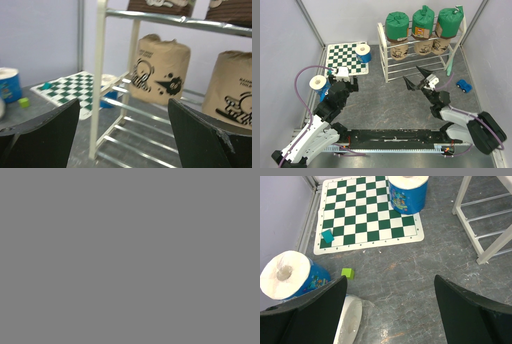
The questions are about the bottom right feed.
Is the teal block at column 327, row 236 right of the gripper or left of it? left
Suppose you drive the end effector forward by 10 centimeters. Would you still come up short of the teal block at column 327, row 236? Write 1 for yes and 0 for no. 1
